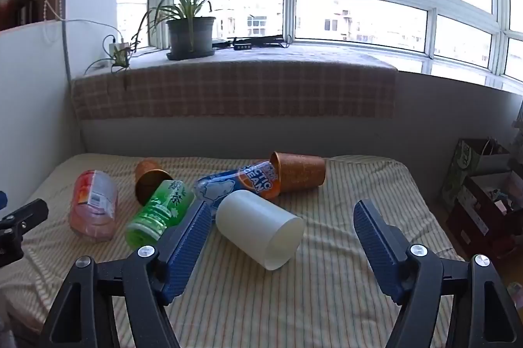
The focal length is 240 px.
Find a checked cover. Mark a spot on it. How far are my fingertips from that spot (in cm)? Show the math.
Where the fingertips would meet: pixel (284, 206), depth: about 12.9 cm
Checked cover: pixel (232, 91), depth: about 54.3 cm
Forward = object depth - fingertip depth = 54.3 - 12.9 = 41.4 cm
Right of the fingertips: about -11.7 cm
Down from the fingertips: about -15.0 cm
Straight-line distance = sqrt(forward^2 + right^2 + down^2) = sqrt(41.4^2 + (-11.7)^2 + (-15.0)^2) = 45.6 cm
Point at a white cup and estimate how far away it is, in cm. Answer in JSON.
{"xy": [259, 224], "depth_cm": 24.8}
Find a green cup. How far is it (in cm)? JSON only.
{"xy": [158, 212], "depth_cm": 26.9}
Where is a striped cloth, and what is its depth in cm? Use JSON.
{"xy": [287, 308], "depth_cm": 21.7}
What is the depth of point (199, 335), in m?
0.176
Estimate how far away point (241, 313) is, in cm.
20.8
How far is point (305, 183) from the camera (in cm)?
38.7
